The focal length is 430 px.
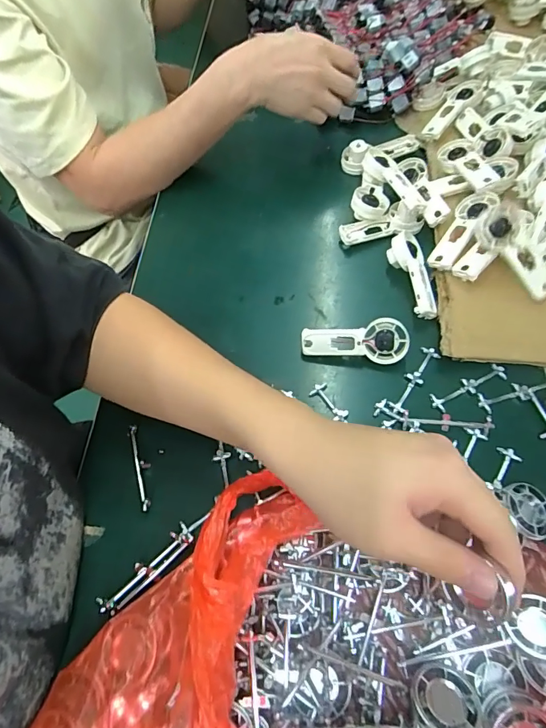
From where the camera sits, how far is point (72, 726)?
0.247 m

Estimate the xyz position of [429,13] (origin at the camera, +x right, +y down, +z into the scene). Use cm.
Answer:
(19.9, -44.6, 54.6)

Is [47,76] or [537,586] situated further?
[47,76]

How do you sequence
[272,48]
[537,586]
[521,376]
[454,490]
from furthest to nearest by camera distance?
[272,48], [521,376], [537,586], [454,490]

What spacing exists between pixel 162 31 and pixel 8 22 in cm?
45.4

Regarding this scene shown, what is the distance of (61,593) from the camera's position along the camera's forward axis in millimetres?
294

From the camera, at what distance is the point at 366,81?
1.796ft

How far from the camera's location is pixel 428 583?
299 millimetres

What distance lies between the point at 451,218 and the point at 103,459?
0.403 meters

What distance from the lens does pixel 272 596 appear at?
29.7 centimetres

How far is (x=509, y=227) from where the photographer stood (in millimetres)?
381

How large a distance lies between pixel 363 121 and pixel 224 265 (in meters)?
0.290

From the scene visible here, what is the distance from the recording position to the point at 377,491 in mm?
223

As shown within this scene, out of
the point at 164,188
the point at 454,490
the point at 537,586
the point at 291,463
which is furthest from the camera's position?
the point at 164,188

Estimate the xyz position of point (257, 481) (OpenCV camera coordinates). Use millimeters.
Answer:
(-12, 88, 323)

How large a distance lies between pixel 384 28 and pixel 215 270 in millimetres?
396

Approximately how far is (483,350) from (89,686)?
1.246 feet

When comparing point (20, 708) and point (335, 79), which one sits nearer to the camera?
point (20, 708)

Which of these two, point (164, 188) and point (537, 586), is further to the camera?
point (164, 188)

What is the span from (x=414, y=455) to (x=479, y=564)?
6.1cm

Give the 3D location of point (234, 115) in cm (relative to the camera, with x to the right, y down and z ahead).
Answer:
(-4.2, -27.2, 47.0)

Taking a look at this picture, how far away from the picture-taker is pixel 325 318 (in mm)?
421

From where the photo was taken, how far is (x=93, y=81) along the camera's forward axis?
53.5 cm
